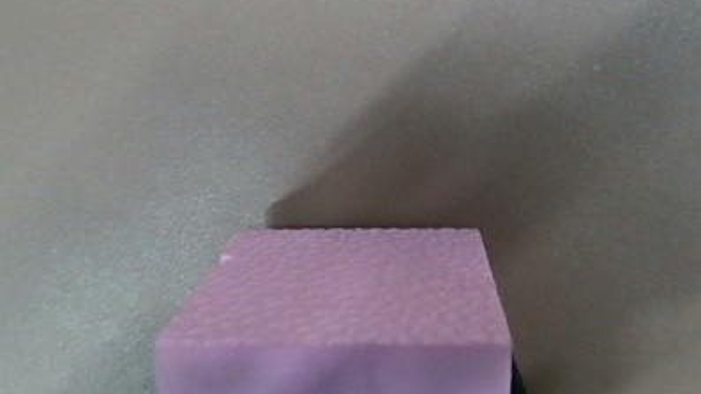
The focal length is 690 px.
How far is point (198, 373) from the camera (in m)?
0.118
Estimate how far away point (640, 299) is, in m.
0.167
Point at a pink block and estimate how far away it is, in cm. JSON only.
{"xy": [334, 363], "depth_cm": 11.8}
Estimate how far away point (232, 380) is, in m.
0.118
